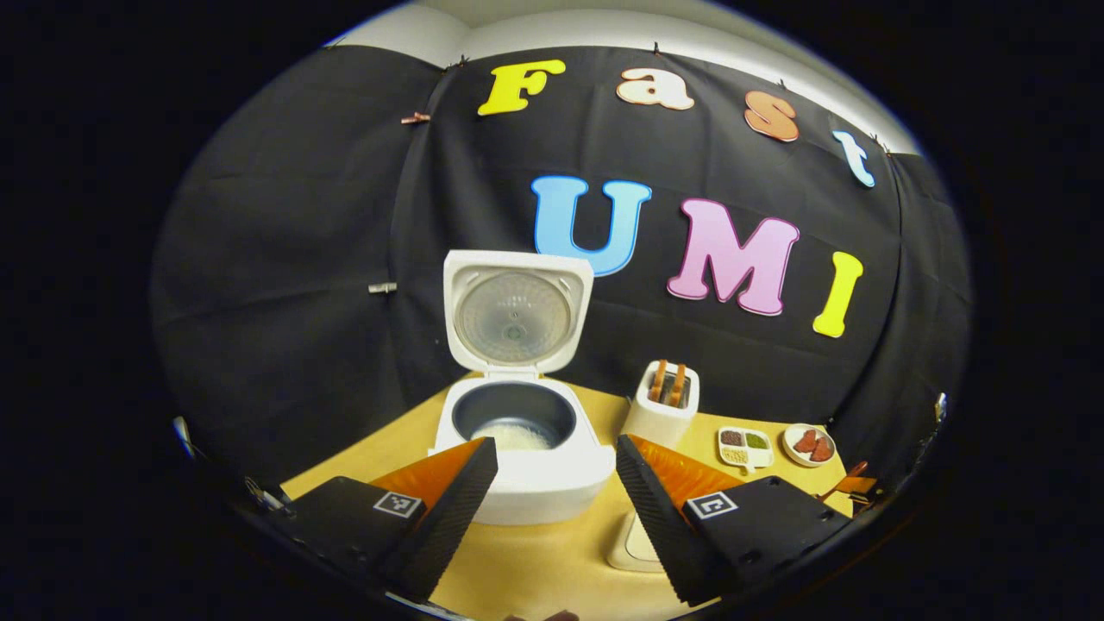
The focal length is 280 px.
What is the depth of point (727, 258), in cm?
60.8
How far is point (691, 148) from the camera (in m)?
0.545
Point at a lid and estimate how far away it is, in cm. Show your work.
Location: (515, 291)
Opposite edges: (445, 310), (585, 315)
Apparent size = sqrt((585 - 445)^2 + (315 - 310)^2) = 140 px
Physical size ≈ 23.8 cm
Distance from the camera = focal length * physical size / apparent size = 280 * 23.8 / 140 = 47.6 cm
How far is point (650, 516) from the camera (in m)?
0.077
